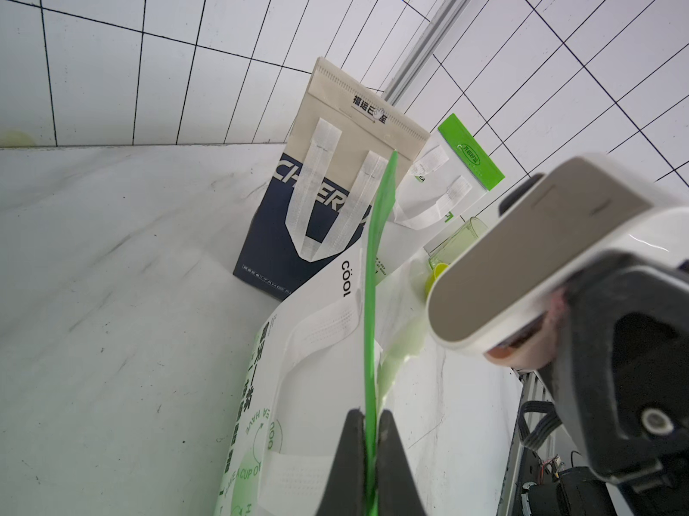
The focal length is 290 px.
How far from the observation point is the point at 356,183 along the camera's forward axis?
0.995 feet

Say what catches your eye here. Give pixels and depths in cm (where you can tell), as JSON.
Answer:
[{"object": "grey-veined marble table", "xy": [72, 268], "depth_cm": 30.2}, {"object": "green-and-white printed paper bag", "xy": [318, 321]}, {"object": "pink-and-white plastic stapler", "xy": [542, 250], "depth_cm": 6.8}]

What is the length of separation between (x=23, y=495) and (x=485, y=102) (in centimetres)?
78.7

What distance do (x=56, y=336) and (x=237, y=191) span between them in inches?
10.50

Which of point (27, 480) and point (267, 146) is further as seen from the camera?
point (267, 146)

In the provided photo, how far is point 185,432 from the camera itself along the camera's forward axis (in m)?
0.283

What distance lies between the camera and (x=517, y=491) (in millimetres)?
453

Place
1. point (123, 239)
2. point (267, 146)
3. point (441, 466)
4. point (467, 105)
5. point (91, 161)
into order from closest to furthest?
point (123, 239)
point (91, 161)
point (441, 466)
point (267, 146)
point (467, 105)

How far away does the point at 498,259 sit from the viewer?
0.078 m

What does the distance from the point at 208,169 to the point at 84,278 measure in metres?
0.216

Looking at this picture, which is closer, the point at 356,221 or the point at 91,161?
the point at 356,221

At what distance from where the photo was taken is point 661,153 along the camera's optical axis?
17.63 inches

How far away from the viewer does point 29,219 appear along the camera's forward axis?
303mm

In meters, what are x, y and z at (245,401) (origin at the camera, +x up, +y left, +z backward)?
(-0.124, 0.090, -0.274)

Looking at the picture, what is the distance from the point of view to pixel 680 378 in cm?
7.9

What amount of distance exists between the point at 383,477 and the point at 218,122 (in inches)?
20.87

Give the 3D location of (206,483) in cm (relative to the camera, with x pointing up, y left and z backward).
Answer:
(-19.2, 12.4, -27.2)

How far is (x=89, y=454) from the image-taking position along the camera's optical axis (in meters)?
0.245
